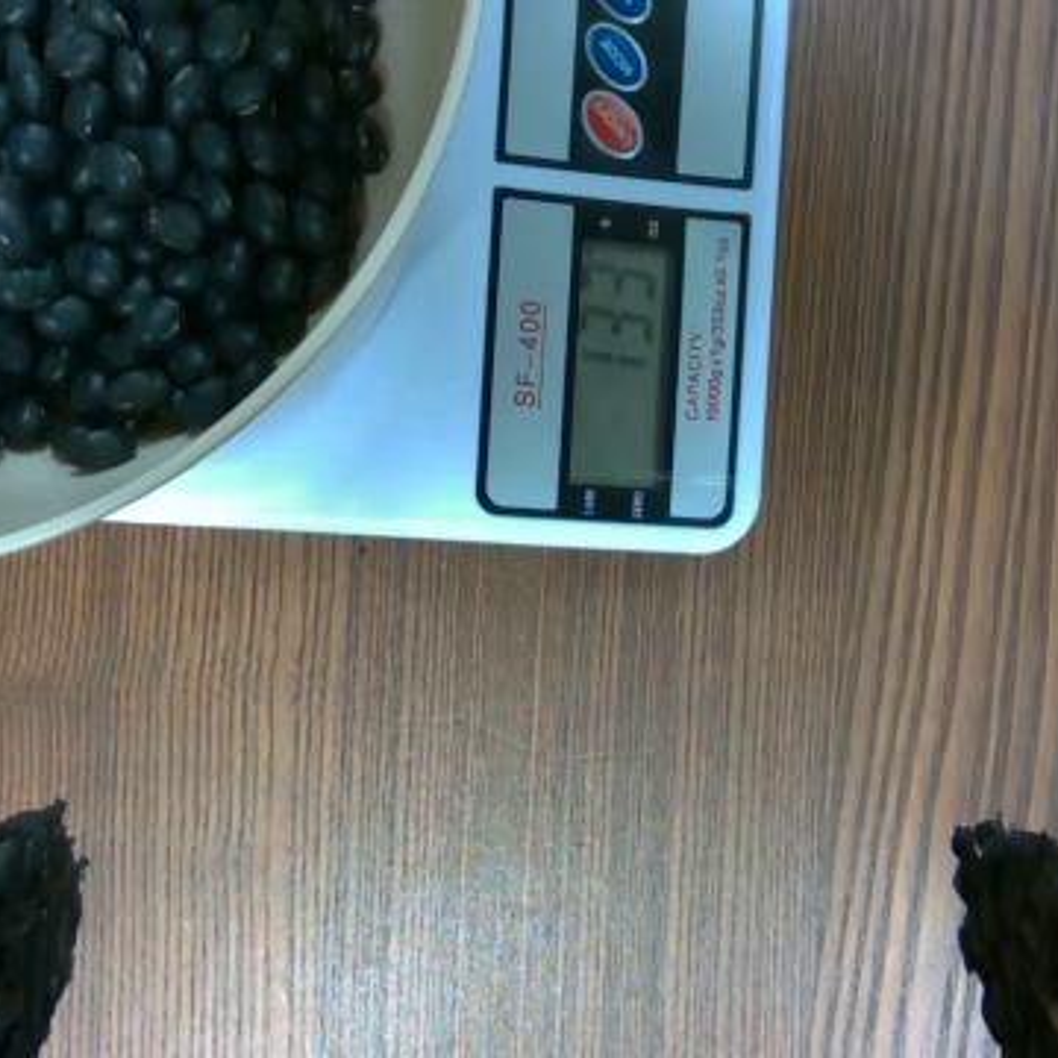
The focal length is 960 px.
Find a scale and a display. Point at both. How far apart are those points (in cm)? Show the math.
Scale: at (536, 415), depth: about 20.0 cm
Display: at (615, 459), depth: about 20.3 cm
Gap across the image: about 1.9 cm
Depth gap = 20.3 - 20.0 = 0.3 cm
Straight-line distance = sqrt(gap across the image^2 + depth gap^2) = sqrt(1.9^2 + 0.3^2) = 1.9 cm
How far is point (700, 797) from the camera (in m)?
0.22
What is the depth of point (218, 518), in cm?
19.6
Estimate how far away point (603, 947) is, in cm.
22.5
